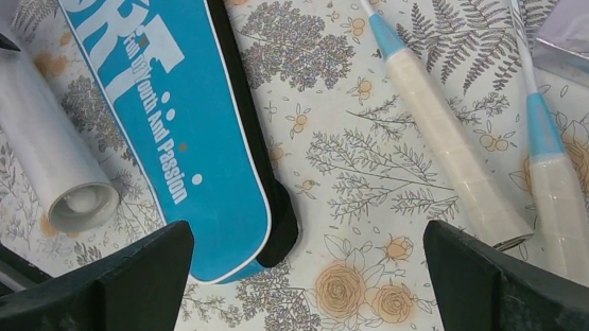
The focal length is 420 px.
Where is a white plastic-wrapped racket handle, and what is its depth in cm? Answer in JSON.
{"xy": [500, 227], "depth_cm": 25.1}
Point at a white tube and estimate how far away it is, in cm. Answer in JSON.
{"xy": [78, 196], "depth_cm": 40.6}
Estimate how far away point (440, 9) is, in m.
0.327
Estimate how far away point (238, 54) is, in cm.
39.0
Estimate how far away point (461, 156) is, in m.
0.276
